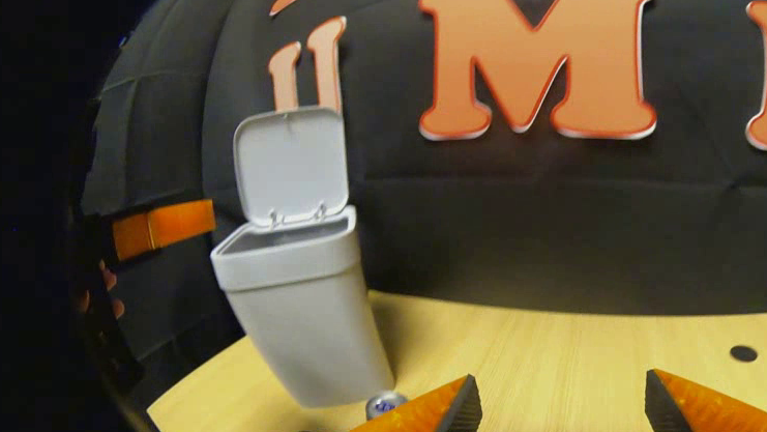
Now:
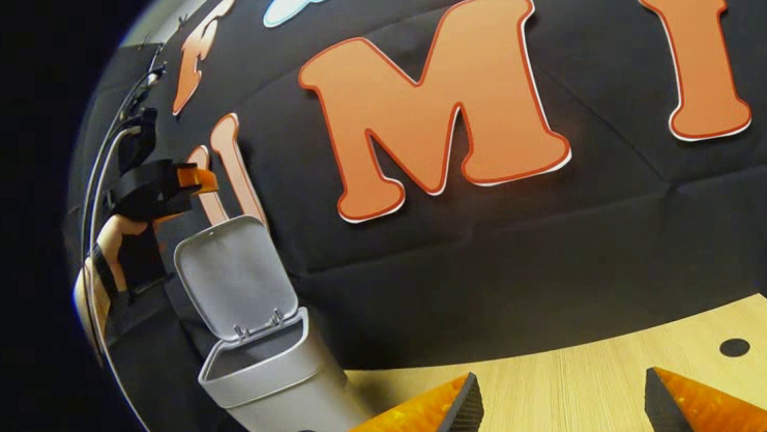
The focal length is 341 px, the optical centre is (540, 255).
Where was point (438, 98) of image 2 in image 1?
[548, 47]
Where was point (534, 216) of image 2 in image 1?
[603, 174]
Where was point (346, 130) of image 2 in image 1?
[453, 52]
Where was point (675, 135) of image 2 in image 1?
[749, 138]
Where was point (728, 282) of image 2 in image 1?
[755, 291]
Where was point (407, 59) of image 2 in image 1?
[528, 7]
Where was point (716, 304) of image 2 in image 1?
[738, 311]
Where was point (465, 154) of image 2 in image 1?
[558, 101]
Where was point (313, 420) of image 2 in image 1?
[318, 308]
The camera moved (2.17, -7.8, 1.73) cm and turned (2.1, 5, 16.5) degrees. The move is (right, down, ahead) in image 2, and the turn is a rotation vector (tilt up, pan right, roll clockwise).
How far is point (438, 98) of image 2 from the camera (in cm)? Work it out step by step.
Same point in image 1: (548, 47)
Lens distortion: too large to triangulate
Depth by eye ≈ 44.1 cm
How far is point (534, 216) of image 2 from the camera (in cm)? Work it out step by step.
Same point in image 1: (603, 174)
Lens distortion: too large to triangulate
Depth by eye ≈ 54.6 cm
